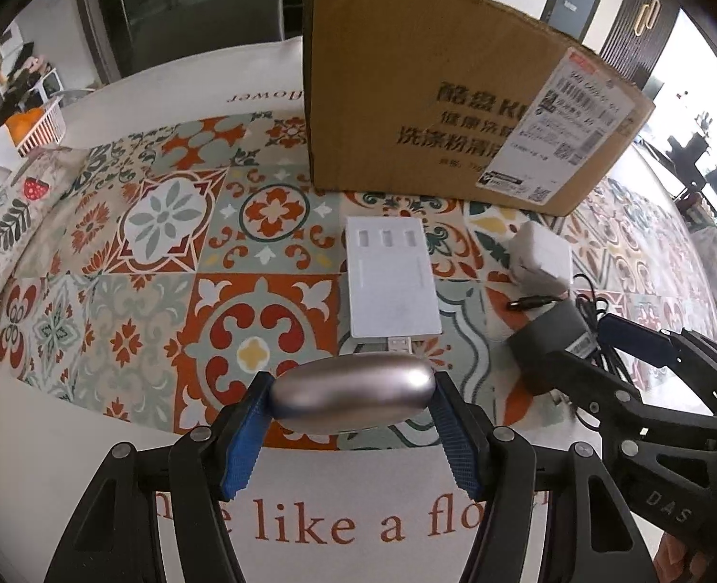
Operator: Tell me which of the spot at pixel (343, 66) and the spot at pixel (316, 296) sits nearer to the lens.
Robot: spot at pixel (343, 66)
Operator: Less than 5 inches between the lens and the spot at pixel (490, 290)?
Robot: No.
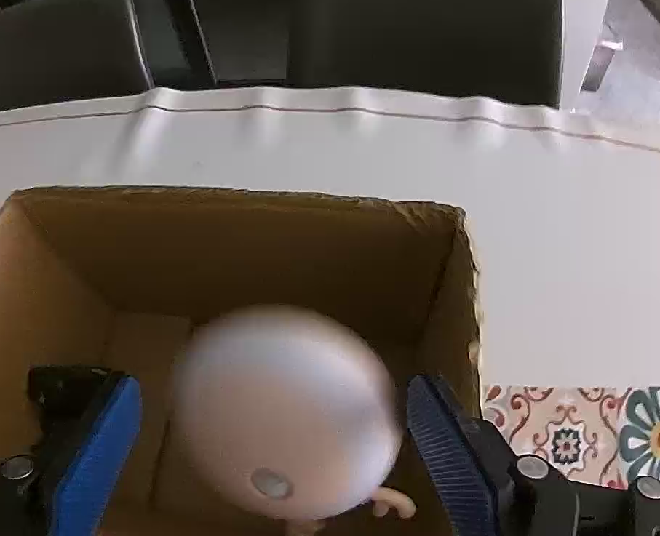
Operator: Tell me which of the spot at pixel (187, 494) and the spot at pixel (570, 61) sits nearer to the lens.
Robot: spot at pixel (187, 494)
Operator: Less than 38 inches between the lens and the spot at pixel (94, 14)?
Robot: Yes.
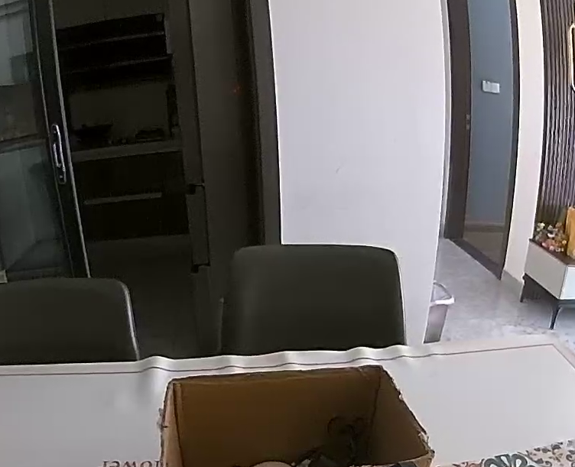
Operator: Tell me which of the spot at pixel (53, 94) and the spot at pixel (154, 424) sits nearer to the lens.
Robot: spot at pixel (154, 424)
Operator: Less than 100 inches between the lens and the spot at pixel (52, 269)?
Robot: Yes.
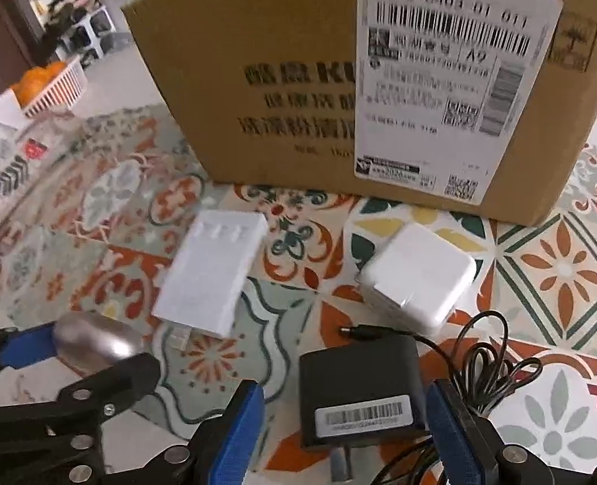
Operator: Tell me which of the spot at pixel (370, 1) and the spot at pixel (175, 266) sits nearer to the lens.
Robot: spot at pixel (370, 1)
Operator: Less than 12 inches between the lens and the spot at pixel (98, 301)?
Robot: Yes.
